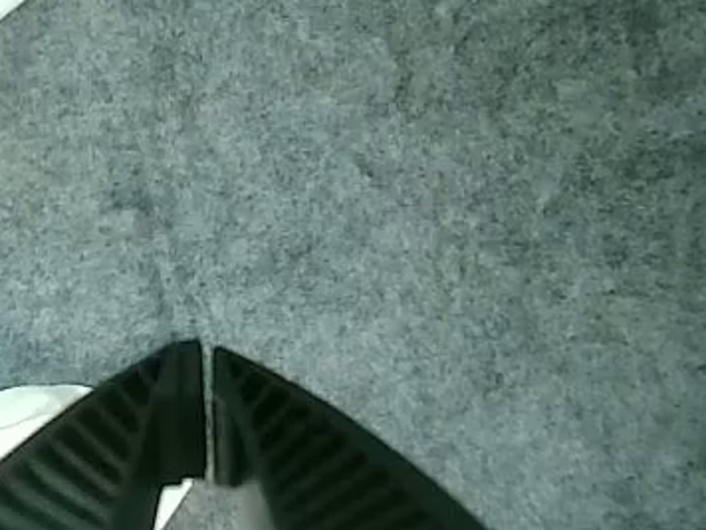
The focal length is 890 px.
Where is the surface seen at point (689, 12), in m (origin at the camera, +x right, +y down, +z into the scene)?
(0.086, -0.065, 0.238)

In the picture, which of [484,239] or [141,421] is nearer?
[141,421]

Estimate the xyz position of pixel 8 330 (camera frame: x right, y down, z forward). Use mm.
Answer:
(-102, 20, 257)

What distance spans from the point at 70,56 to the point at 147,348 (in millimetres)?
86

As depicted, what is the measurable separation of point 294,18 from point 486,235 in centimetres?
7.9

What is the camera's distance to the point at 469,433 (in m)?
0.262

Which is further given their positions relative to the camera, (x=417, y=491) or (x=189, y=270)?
(x=189, y=270)

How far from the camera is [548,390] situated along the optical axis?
259mm

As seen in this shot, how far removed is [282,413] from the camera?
116 millimetres

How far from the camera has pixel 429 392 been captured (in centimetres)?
25.9

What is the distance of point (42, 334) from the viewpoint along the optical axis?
0.258 meters

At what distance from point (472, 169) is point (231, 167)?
66 millimetres

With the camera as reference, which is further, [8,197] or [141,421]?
[8,197]

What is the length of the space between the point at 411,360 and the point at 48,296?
10.7 cm

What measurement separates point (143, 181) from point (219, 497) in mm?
96

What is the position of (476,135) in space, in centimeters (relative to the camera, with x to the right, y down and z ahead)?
(3.3, -3.5, 24.5)

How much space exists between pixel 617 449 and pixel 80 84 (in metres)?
0.181

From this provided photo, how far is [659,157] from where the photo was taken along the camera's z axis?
24.5cm

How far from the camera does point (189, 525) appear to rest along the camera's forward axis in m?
0.269

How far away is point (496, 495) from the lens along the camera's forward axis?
0.265m

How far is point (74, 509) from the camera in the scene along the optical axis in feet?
0.306
